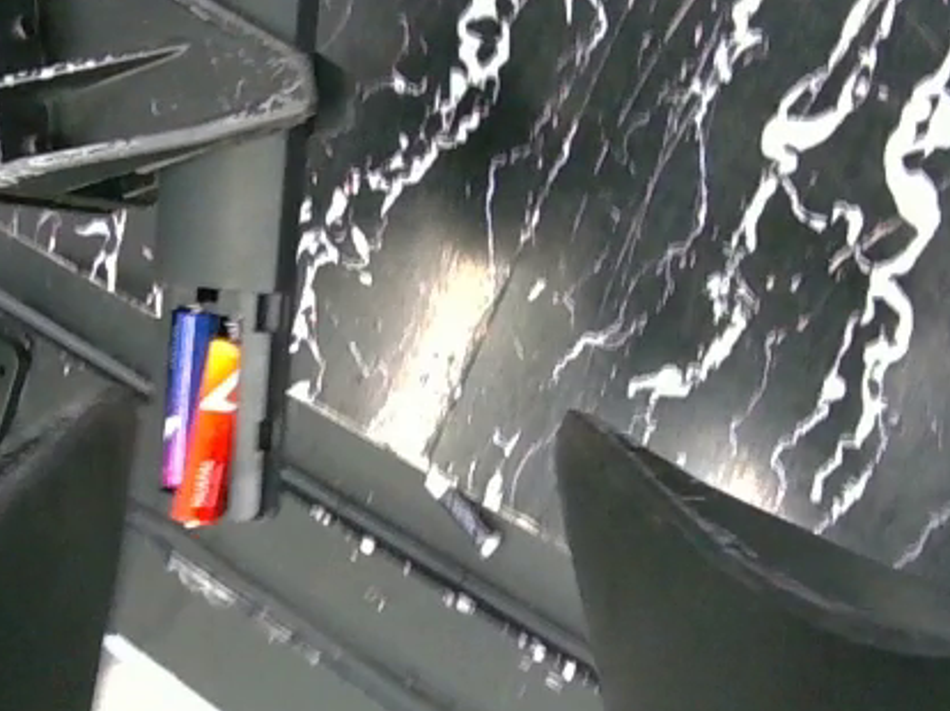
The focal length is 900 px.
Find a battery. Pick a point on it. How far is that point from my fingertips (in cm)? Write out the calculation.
Where the fingertips would meet: at (344, 441), depth ≈ 14.9 cm
Battery: at (196, 326), depth ≈ 21.5 cm
Forward = object depth - fingertip depth = 21.5 - 14.9 = 6.6 cm
Right of the fingertips ≈ -3.6 cm
Down from the fingertips ≈ -1.9 cm
Distance = √(forward² + right² + down²) = √(6.6² + (-3.6)² + (-1.9)²) = 7.8 cm
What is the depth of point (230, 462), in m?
0.213
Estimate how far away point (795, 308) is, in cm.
32.5
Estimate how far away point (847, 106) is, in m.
0.316
